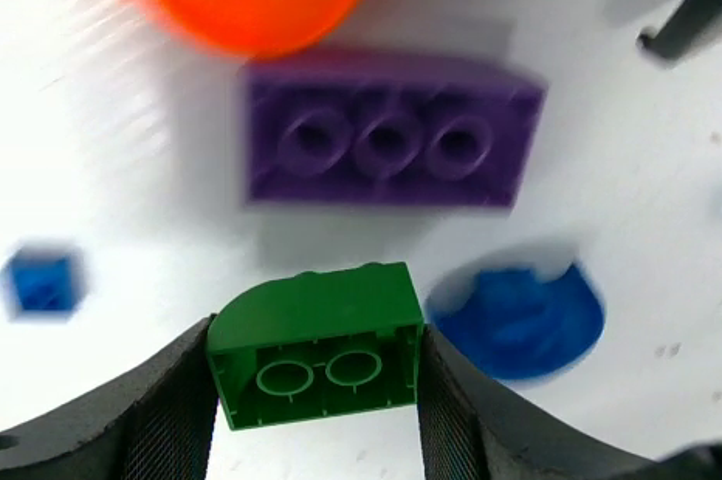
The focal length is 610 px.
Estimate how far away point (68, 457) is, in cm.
6.6
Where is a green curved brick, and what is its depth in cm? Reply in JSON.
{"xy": [304, 347], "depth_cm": 13.0}
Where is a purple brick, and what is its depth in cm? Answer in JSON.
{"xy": [352, 124], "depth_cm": 13.1}
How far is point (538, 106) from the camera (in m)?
0.129
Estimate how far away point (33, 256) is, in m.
0.167
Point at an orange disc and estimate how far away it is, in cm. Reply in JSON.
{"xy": [267, 0], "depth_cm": 11.9}
